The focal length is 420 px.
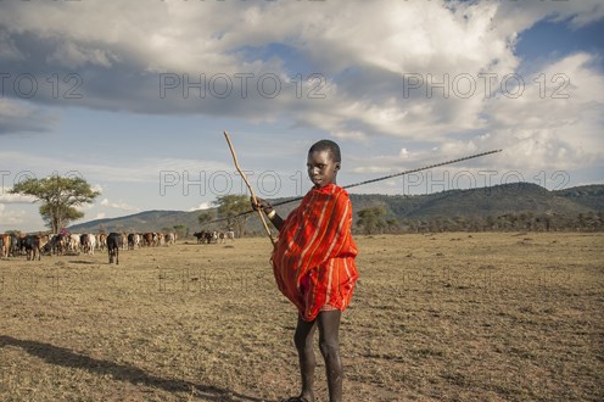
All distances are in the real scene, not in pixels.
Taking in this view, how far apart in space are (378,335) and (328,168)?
150 inches

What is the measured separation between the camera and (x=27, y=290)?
37.8ft

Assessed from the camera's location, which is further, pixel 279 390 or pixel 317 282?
pixel 279 390

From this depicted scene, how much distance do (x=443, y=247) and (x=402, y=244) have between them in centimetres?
707

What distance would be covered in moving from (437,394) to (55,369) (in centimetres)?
445

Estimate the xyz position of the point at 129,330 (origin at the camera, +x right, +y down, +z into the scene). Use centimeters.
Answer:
(-292, 220, 682)

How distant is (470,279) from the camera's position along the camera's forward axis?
1241cm

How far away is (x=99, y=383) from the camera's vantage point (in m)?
4.47

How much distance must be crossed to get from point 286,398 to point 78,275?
46.9 ft

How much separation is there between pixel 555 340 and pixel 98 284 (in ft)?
39.9

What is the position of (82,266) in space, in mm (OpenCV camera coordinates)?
(-10985, 3266, 20117)

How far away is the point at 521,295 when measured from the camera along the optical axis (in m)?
9.78

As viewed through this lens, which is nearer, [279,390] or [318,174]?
[318,174]

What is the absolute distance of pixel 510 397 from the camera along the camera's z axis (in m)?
4.11

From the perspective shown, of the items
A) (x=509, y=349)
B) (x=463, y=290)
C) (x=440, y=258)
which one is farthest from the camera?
(x=440, y=258)

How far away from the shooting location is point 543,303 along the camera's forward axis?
877 centimetres

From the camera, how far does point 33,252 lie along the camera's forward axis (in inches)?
1040

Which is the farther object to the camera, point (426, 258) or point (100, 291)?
point (426, 258)

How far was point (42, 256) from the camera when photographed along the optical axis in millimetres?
28229

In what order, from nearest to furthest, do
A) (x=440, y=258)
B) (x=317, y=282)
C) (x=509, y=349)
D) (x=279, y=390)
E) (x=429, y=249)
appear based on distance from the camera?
1. (x=317, y=282)
2. (x=279, y=390)
3. (x=509, y=349)
4. (x=440, y=258)
5. (x=429, y=249)

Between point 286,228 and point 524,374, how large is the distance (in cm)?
330

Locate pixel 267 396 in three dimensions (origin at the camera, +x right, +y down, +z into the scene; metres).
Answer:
(-0.36, 2.01, 4.20)

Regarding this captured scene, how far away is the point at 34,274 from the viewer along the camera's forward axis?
16.0 m
